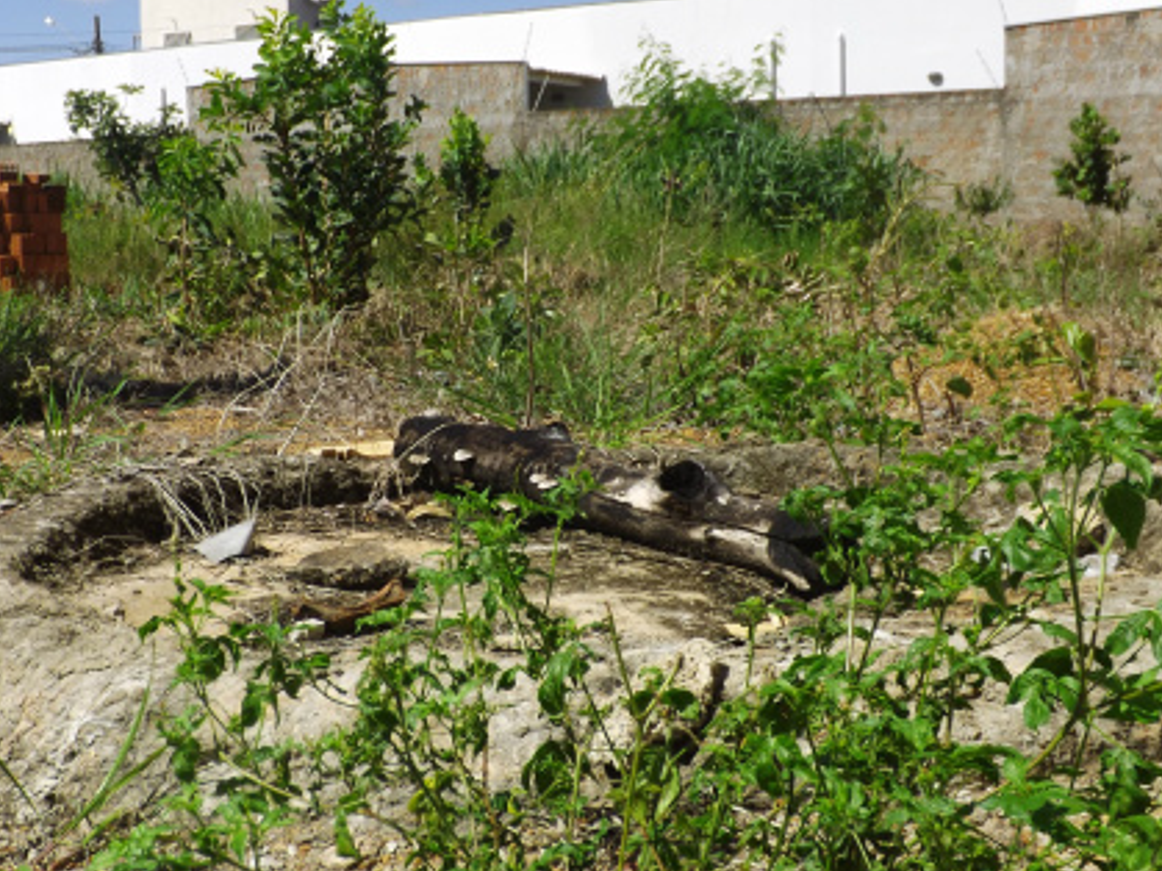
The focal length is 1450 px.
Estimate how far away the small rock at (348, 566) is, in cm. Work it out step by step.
Endpoints: (289, 571), (407, 571)
True size ≈ 28.7 cm
Size in the image = 407 - 289 = 118 px
Depth = focal length · true size / size in the image = 1450 · 28.7 / 118 = 352.7 cm
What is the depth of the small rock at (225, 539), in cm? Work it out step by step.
Endpoints: (194, 548), (256, 520)
True size ≈ 17.2 cm
Size in the image = √((256 - 194)² + (548 - 520)²) = 68 px
Depth = focal length · true size / size in the image = 1450 · 17.2 / 68 = 366.8 cm
